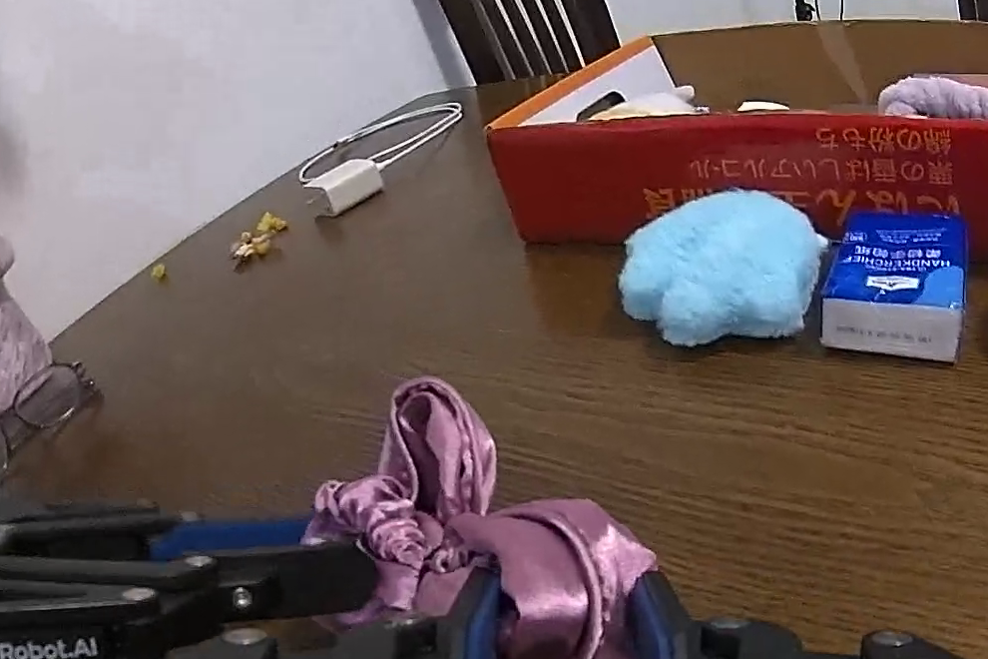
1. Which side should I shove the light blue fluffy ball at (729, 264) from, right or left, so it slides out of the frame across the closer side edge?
left
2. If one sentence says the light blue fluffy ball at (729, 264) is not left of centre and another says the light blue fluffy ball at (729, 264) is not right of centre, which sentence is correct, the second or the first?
the first
